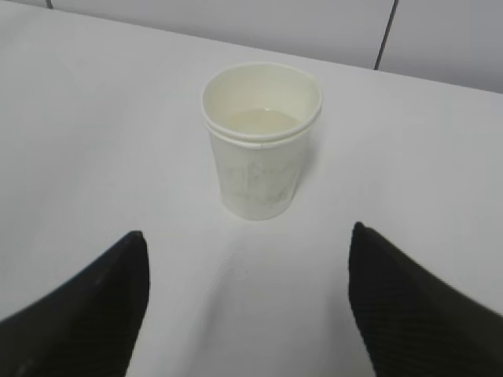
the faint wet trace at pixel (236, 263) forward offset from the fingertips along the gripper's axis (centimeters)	11
